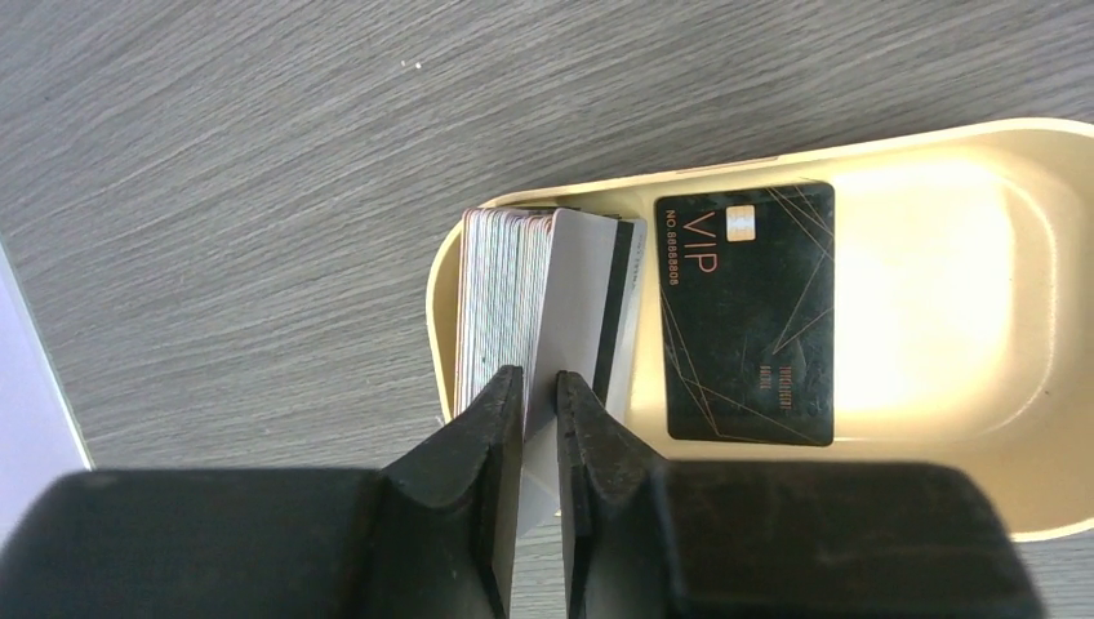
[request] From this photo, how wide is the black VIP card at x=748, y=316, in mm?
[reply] 51 millimetres
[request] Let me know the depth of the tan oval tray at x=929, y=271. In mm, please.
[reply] 167 millimetres
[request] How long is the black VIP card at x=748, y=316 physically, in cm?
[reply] 8.0 centimetres
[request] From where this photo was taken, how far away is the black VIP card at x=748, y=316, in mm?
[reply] 172 millimetres
